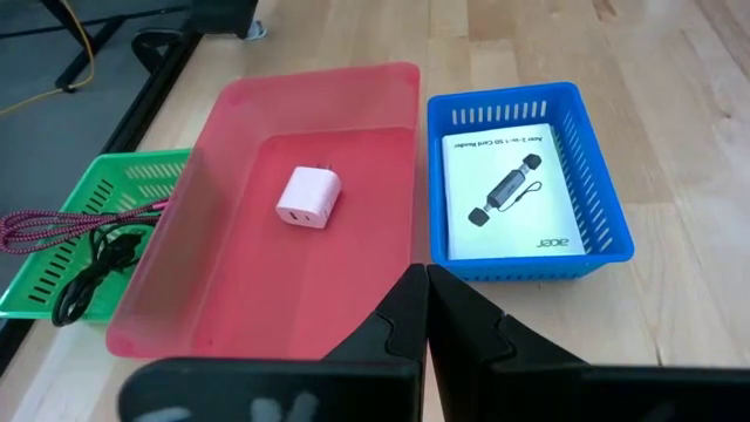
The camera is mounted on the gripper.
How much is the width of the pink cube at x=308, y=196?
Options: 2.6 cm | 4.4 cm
4.4 cm
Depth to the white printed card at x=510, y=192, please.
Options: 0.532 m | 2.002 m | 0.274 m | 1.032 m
0.274 m
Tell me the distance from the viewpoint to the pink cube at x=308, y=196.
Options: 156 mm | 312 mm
312 mm
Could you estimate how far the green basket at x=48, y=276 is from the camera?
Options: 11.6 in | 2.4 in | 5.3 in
11.6 in
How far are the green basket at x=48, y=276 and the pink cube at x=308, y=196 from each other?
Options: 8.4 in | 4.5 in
8.4 in
